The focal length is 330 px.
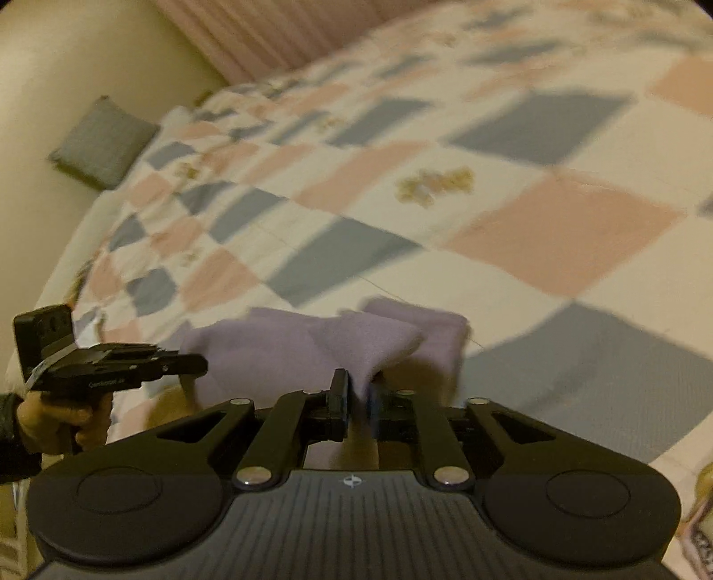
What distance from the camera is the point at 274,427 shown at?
7.2 cm

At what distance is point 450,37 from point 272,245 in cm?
69.1

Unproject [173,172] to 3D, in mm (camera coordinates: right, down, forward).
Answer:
(-526, -373, 797)

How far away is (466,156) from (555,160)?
9.9 centimetres

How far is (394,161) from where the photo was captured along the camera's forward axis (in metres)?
0.386

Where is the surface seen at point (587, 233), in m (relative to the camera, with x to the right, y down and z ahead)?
(0.180, -0.054, 0.208)

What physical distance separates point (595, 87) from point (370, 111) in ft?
1.310

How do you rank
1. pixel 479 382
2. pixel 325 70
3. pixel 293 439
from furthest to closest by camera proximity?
pixel 325 70 → pixel 479 382 → pixel 293 439

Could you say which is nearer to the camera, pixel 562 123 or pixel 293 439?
pixel 293 439

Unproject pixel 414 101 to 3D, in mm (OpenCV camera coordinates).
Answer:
(97, -332, 470)

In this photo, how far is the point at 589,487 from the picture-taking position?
43 mm

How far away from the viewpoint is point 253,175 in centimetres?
66.0

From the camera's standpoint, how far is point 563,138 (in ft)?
0.840

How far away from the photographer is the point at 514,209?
26.1cm

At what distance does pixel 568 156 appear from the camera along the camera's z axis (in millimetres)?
247

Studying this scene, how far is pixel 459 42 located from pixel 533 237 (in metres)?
0.645

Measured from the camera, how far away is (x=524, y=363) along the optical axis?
18.9cm

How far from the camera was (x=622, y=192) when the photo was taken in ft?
0.656

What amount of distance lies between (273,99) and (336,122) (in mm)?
659

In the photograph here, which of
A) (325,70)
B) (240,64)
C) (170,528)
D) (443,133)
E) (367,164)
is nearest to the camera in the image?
(170,528)

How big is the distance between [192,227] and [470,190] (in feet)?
2.129

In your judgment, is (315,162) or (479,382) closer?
(479,382)

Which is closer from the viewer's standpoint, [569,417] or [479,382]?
[569,417]
